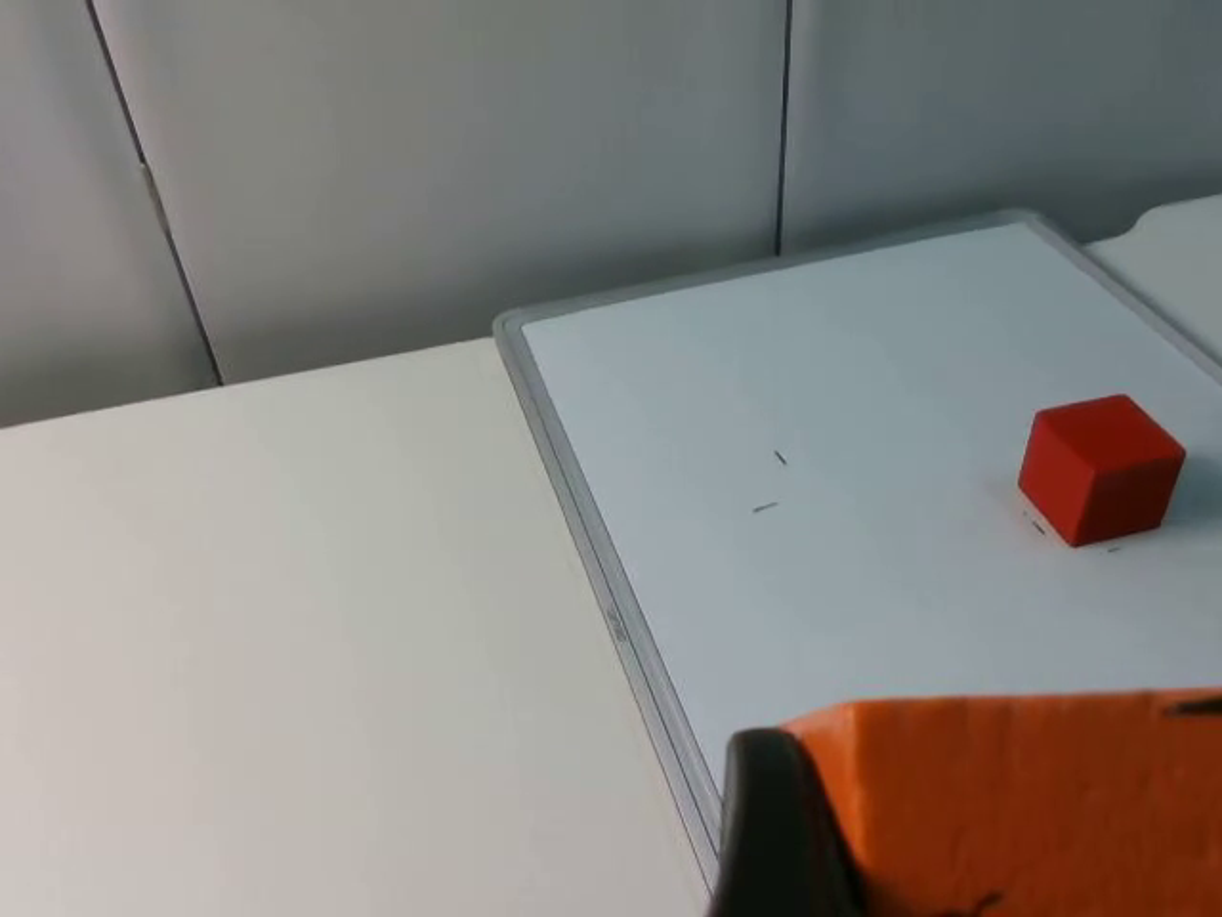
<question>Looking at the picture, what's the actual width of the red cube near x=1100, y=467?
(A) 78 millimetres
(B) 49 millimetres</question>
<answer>(A)</answer>
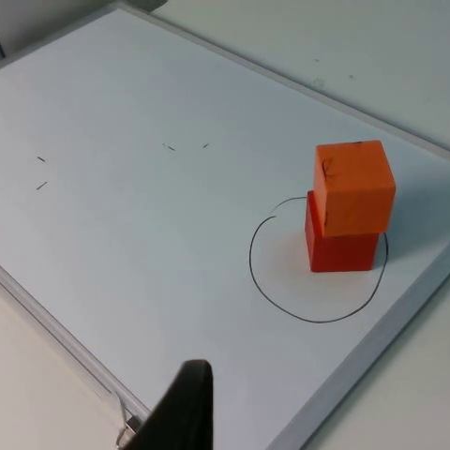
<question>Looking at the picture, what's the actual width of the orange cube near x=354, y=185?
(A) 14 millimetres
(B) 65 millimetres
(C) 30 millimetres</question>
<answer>(B)</answer>
